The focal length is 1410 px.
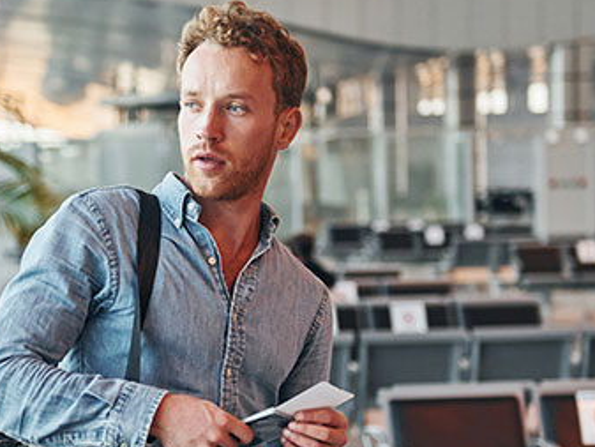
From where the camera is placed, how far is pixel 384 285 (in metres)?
11.3

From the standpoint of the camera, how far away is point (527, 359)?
27.7ft

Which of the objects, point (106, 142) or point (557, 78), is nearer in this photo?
point (106, 142)

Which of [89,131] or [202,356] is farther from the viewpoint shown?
[89,131]

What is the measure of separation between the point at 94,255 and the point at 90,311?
0.10 m

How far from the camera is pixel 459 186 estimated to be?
97.3 ft

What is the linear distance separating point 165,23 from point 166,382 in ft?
103

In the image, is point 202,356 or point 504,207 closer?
point 202,356

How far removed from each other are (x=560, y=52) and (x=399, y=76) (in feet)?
14.3

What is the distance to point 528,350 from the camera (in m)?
8.42

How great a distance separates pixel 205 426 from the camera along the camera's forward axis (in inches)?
70.9

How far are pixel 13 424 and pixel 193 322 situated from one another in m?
0.31

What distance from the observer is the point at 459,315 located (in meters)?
9.52

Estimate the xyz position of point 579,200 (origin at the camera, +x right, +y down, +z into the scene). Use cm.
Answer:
(541, -43, 2770)

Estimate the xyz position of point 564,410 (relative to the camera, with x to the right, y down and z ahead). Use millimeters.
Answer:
(1071, 756, 5765)

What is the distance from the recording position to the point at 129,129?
2945 cm

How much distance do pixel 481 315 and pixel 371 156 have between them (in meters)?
20.3

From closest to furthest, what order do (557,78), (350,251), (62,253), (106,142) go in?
1. (62,253)
2. (350,251)
3. (106,142)
4. (557,78)

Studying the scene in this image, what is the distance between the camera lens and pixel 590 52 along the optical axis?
36.2 metres

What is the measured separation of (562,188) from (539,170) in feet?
1.83

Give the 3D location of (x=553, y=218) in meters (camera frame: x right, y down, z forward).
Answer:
(4.89, -0.09, 27.59)

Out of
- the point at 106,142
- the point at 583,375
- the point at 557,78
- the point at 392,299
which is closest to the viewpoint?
the point at 583,375

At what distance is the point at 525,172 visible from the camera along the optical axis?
126 ft
